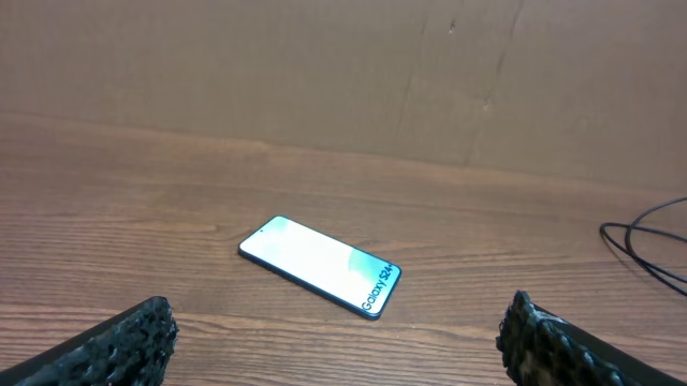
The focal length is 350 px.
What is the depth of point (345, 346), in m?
0.283
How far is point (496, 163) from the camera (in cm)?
66.8
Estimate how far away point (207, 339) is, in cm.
26.9
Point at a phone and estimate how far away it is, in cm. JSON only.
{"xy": [347, 275], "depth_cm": 34.2}
